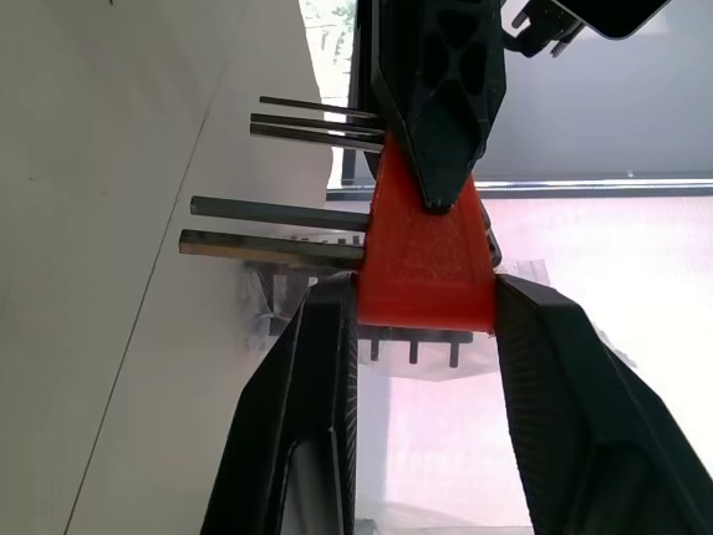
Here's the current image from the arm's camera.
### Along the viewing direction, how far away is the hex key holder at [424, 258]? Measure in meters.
0.097 meters

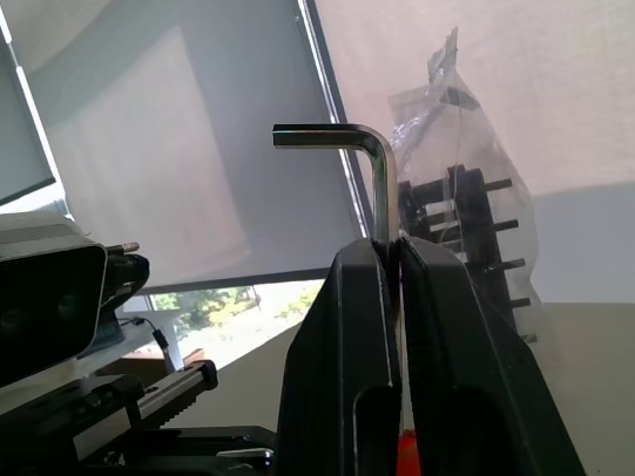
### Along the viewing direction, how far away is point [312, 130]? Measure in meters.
0.108 meters

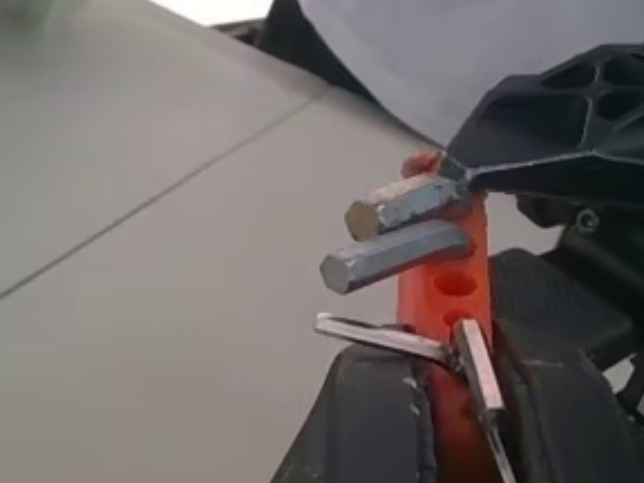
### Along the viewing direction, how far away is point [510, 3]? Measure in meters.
0.676 meters

